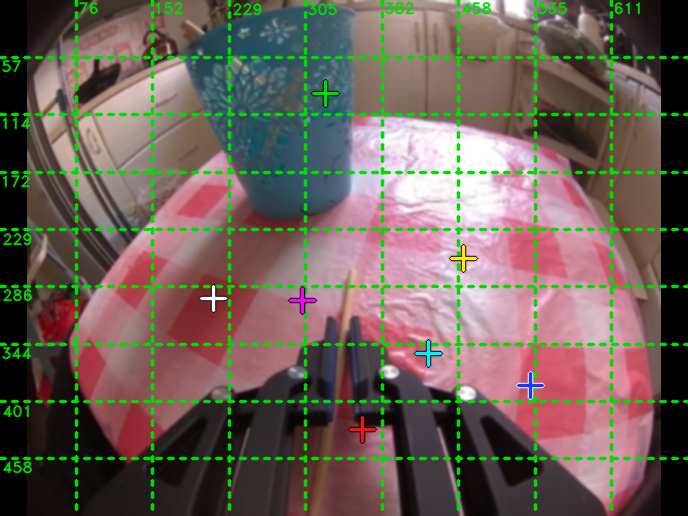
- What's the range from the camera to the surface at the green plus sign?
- 12.5 cm
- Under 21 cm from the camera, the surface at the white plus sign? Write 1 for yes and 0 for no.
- 1
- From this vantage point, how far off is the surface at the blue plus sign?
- 8.9 cm
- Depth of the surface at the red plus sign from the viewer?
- 9.5 cm
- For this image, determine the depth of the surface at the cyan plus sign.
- 11.5 cm
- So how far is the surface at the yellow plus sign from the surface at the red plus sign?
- 12.3 cm
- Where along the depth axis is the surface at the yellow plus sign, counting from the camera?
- 15.2 cm
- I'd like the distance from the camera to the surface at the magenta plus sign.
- 14.5 cm
